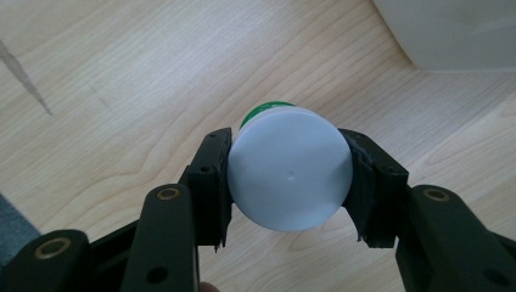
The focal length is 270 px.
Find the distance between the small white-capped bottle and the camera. 3.1 inches
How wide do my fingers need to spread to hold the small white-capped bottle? 1.5 inches
